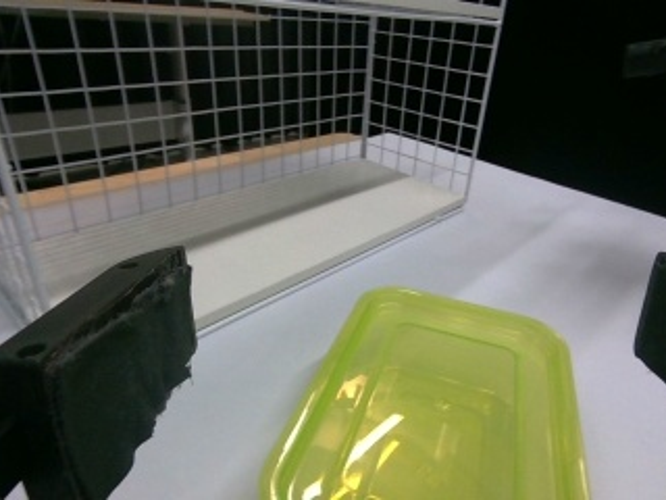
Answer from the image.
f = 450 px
the lid @ (431, 407) depth: 9.6 inches
the spot at pixel (571, 415) camera distance: 9.0 inches
which nearer the spot at pixel (302, 269) or the spot at pixel (71, 388): the spot at pixel (71, 388)
the spot at pixel (350, 448) distance from lens: 8.7 inches
nearest to cam (the spot at pixel (477, 398)|the spot at pixel (309, 315)): the spot at pixel (477, 398)
distance from the lid @ (431, 407) to the spot at pixel (71, 388): 8.5 inches
